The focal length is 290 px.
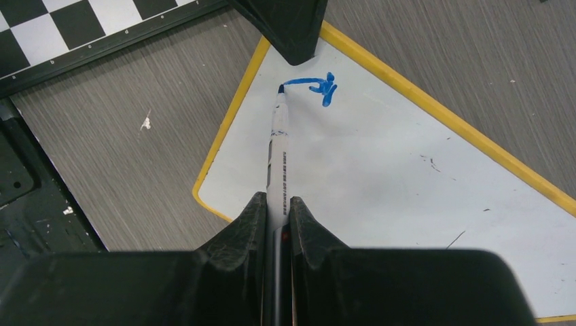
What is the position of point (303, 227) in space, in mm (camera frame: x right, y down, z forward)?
(6, 20, 99)

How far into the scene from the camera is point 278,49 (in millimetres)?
131

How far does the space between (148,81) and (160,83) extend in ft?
0.040

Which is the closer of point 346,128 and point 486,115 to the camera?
point 346,128

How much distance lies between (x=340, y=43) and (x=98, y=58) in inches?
9.58

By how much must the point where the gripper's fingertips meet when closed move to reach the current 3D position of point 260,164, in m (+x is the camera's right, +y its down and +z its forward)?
(-0.015, -0.020, 0.069)

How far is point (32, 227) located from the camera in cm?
28.9

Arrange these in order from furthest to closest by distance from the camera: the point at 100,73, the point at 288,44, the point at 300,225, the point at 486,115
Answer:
the point at 486,115
the point at 100,73
the point at 288,44
the point at 300,225

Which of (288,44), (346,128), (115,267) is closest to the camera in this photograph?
(115,267)

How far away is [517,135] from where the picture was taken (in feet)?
1.148

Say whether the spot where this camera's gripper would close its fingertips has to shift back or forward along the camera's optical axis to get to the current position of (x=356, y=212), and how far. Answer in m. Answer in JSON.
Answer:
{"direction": "forward", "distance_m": 0.069}

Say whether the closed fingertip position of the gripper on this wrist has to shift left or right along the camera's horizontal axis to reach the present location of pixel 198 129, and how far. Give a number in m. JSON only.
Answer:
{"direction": "left", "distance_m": 0.086}

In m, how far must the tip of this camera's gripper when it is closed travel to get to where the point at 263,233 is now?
0.044

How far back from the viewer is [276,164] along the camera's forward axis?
0.437 ft

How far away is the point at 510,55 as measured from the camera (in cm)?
34.1

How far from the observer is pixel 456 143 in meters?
0.146

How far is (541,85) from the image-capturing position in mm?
349

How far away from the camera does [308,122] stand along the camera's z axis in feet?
0.562

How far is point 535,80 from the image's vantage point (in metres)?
0.347

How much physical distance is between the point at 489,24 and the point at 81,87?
44.7 cm

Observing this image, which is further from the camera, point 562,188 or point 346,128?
point 562,188

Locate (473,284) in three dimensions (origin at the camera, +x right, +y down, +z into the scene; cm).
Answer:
(2.1, 1.3, 3.2)

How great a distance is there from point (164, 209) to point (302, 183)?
0.559ft

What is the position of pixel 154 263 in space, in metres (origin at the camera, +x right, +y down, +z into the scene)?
(-0.015, 0.011, 0.034)

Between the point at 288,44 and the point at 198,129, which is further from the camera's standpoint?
the point at 198,129

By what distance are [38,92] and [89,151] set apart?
2.83 inches
